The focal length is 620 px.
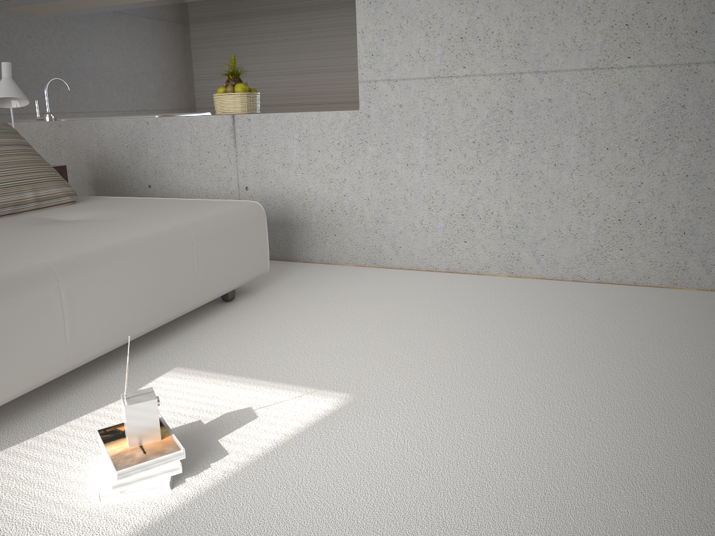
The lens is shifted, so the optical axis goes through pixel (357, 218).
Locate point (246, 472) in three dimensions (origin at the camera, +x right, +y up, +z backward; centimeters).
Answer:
(-32, -74, -179)

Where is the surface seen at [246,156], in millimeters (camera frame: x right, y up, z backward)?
(-770, 428, -4265)

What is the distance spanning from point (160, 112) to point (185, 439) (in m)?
7.23

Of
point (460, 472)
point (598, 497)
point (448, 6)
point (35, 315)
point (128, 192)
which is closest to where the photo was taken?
point (598, 497)

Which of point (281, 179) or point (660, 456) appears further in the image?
point (281, 179)

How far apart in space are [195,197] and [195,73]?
17.1 ft

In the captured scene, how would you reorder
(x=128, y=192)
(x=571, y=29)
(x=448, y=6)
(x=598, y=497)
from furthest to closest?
1. (x=128, y=192)
2. (x=448, y=6)
3. (x=571, y=29)
4. (x=598, y=497)

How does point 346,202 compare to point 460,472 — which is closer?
point 460,472

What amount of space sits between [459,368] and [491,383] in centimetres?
17

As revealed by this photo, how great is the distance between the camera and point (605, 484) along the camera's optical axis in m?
1.67

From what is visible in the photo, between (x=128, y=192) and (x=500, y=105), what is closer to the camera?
(x=500, y=105)

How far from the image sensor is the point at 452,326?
114 inches

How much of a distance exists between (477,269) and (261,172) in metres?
1.60

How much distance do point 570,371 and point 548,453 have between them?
0.61 metres

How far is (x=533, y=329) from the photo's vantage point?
2823 millimetres

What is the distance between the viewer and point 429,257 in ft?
12.7

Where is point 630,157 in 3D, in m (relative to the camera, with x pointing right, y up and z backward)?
(1.47, 0.33, -3.33)

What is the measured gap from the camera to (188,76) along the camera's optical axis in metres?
9.06

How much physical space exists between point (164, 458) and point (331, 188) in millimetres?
2513

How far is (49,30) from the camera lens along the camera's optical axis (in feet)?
22.4

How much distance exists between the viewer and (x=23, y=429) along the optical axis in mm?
2088

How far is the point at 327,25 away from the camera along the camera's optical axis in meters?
8.21

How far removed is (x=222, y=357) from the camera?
2637 mm
